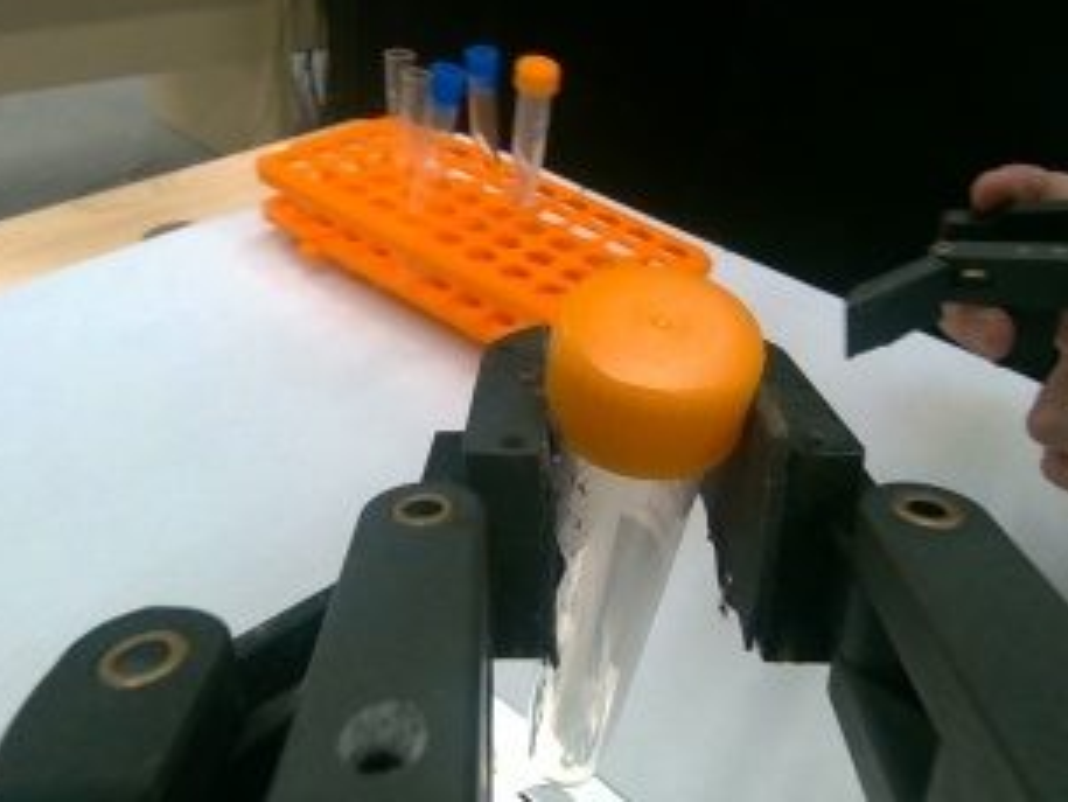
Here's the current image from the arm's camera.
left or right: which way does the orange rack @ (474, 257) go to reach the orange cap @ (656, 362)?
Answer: Right.
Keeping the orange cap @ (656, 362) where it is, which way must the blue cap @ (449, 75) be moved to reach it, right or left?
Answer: Right.
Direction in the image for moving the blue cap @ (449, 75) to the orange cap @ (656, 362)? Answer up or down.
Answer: Down.
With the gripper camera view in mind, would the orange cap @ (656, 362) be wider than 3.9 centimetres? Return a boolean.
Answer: False
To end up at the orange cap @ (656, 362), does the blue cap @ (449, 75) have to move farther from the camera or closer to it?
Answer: Closer.
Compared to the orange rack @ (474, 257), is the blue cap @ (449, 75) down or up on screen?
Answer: Up.
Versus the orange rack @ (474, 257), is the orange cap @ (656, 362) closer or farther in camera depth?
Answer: Closer.
